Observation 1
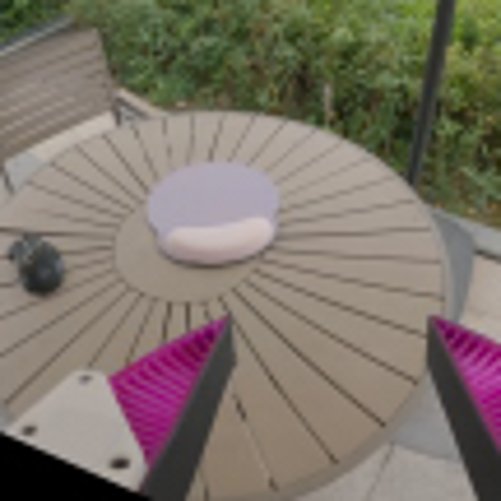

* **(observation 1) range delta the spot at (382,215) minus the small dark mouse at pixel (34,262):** 0.11 m
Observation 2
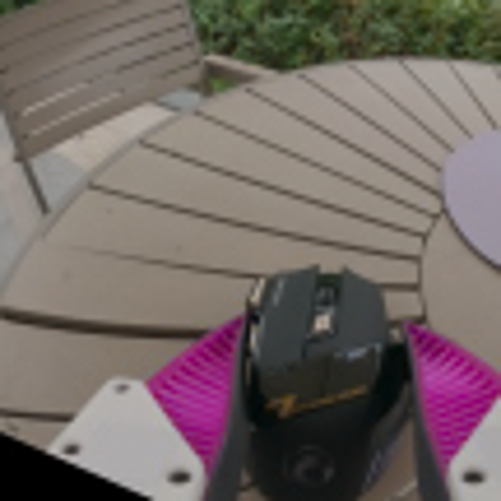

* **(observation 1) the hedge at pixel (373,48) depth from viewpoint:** 1.64 m
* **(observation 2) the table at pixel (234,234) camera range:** 0.28 m
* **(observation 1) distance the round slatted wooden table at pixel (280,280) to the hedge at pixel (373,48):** 1.52 m
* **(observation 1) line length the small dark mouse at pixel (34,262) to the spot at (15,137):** 0.79 m
